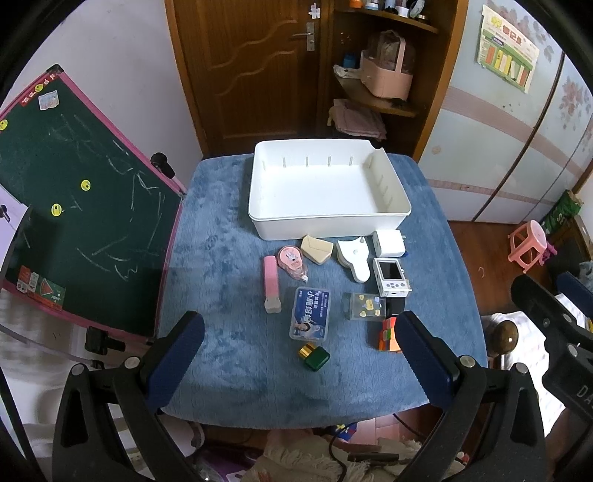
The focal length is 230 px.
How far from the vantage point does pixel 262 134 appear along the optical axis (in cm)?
144.1

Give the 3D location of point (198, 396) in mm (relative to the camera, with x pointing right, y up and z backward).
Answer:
(-168, -254, -303)

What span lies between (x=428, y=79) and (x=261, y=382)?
3.474 ft

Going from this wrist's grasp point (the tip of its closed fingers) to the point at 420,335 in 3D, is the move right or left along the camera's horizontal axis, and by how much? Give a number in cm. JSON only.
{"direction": "right", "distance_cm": 5.3}

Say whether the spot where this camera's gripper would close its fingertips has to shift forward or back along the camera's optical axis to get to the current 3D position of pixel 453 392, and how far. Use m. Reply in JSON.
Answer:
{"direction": "back", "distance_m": 0.077}

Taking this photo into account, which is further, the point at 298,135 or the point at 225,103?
the point at 298,135

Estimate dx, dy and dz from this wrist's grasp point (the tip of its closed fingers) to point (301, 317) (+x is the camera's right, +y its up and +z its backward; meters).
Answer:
(0.008, -0.076, -0.219)

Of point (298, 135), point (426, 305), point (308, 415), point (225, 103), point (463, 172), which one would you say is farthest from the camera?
point (298, 135)

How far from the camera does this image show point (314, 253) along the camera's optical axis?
423 mm

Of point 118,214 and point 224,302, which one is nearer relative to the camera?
point 224,302

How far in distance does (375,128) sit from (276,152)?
78.4cm

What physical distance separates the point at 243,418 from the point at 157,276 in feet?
1.454

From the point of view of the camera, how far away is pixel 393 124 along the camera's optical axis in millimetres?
958

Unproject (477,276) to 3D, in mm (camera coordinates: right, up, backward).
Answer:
(1155, -183, -1111)

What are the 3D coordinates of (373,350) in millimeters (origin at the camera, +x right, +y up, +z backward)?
(130, -176, -348)

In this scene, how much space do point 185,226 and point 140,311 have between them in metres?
0.253

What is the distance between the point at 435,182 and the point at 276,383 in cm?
118.0

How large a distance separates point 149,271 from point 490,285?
1761 millimetres

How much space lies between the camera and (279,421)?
288mm

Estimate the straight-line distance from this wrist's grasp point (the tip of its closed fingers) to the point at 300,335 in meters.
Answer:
0.229

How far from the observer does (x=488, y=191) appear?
1.028m

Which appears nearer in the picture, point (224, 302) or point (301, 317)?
point (301, 317)

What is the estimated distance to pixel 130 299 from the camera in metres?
0.440

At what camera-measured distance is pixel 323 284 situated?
0.411 meters

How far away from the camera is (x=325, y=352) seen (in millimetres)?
325

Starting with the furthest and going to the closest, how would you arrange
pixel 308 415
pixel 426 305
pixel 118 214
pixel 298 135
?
pixel 298 135 > pixel 118 214 > pixel 426 305 > pixel 308 415

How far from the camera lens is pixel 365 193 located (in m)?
0.527
